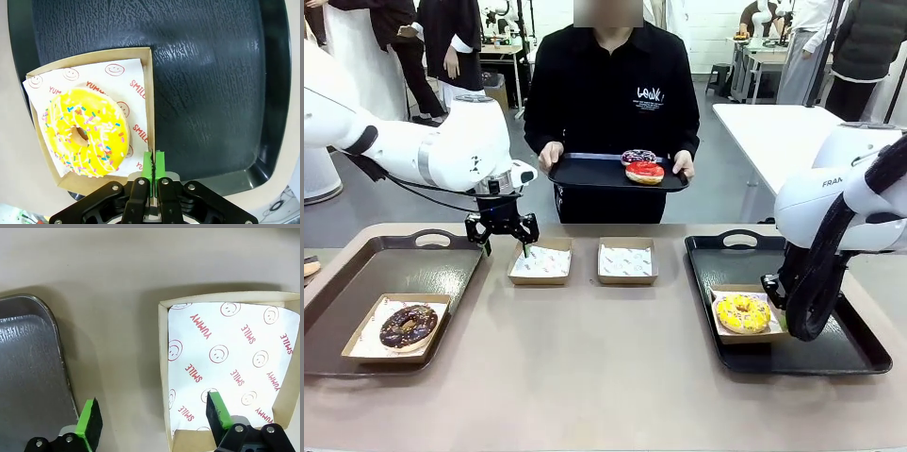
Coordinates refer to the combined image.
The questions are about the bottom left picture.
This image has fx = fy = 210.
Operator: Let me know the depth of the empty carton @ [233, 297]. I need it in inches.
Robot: 6.0 inches or so.
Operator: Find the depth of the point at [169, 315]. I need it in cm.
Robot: The depth is 16.6 centimetres.
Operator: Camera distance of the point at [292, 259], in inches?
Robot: 6.0 inches, roughly.
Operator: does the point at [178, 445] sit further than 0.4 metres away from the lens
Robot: No.
